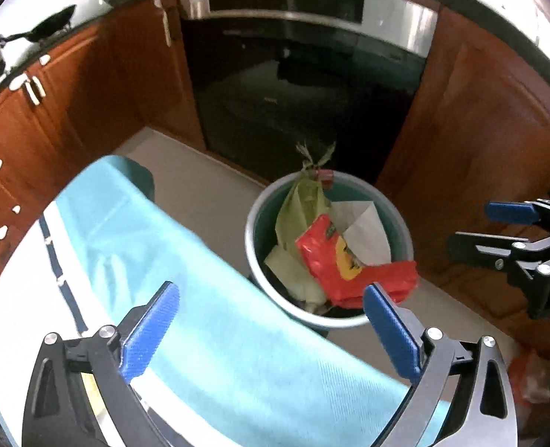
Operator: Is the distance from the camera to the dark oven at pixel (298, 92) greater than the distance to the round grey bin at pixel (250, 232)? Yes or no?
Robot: yes
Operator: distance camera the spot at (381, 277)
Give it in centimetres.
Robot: about 26.0 cm
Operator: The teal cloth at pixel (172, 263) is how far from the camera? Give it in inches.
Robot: about 7.6 in
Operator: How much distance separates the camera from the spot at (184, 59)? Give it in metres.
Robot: about 0.493 m
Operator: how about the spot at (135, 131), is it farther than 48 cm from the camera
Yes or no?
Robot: yes
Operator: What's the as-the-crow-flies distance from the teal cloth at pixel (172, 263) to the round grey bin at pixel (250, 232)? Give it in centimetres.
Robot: about 10.2 cm
